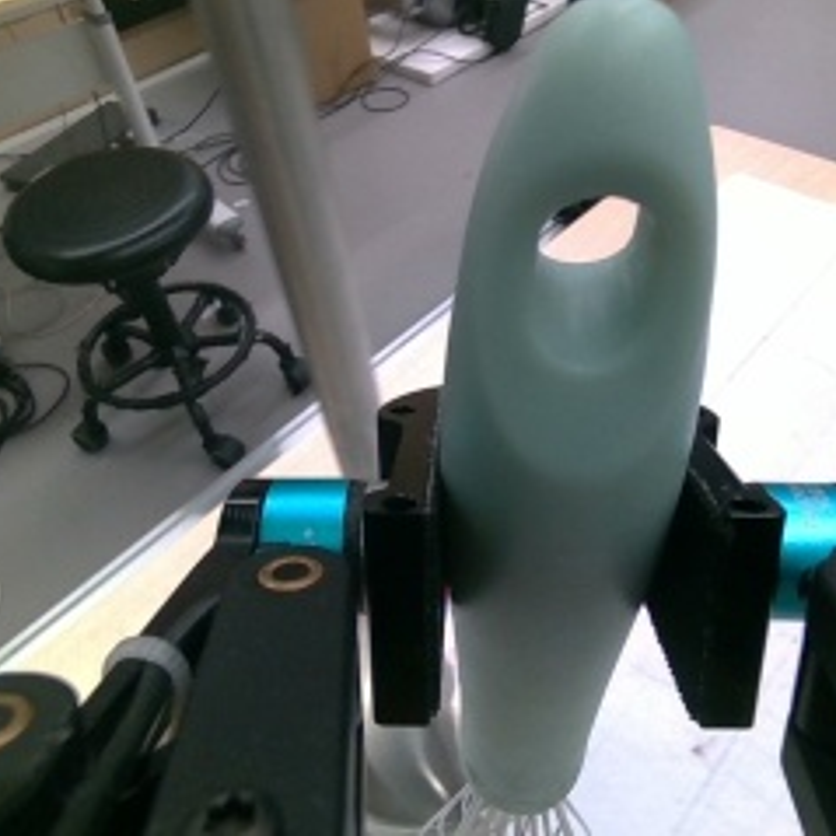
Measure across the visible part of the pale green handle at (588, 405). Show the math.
Actual span ~ 2.7 cm
Endpoints: (447, 385), (693, 420)
Apparent span = sqrt((693 - 447)**2 + (420 - 385)**2) = 248 px
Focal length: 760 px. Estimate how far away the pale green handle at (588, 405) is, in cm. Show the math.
Depth = focal length * actual span / apparent span = 760 * 2.7 / 248 = 8.3 cm
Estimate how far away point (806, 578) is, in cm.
8.3
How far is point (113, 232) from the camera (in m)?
1.073
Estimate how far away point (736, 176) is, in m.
0.720
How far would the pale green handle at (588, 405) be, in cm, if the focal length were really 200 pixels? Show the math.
Depth = focal length * actual span / apparent span = 200 * 2.7 / 248 = 2.2 cm
